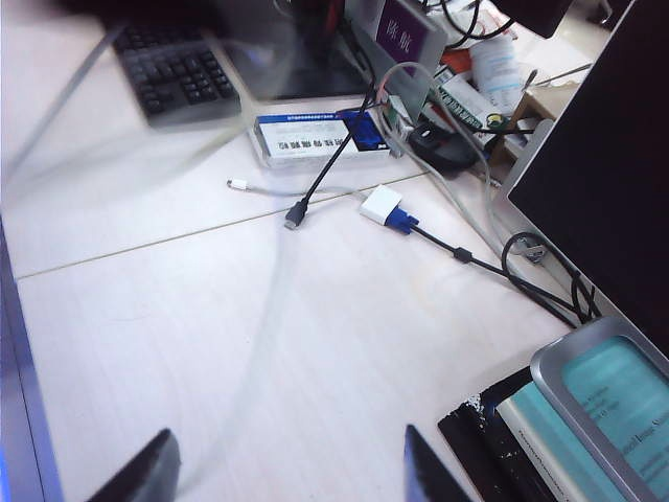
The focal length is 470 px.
The table @ (262, 346) has a depth from the camera of 49.9 centimetres.
The small plug @ (238, 185) appears at a camera distance of 63.6 centimetres.
Ranking the point at (203, 38) and the dark plug @ (295, 220) by depth, the farther comes out as the point at (203, 38).
The estimated distance from the small plug @ (238, 185) to the dark plug @ (295, 220) is 9.6 centimetres.
Out of the blue plug @ (399, 221) and the point at (183, 266), the one further from the camera is the blue plug @ (399, 221).
The point at (596, 321) sits 47.3 centimetres from the camera.
The depth at the point at (237, 313) is 51.9 centimetres.
The distance between the camera and the point at (503, 346) comes out to 56.0 centimetres.
